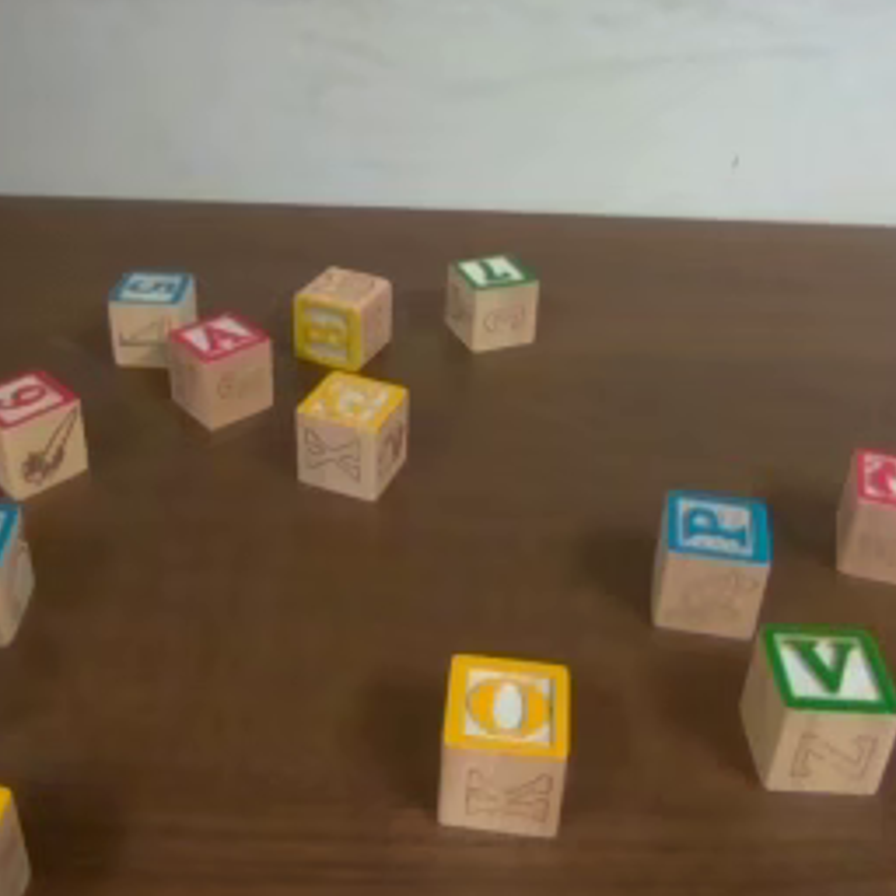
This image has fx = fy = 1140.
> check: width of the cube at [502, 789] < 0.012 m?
no
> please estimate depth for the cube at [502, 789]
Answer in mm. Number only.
282
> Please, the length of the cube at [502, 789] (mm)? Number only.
43
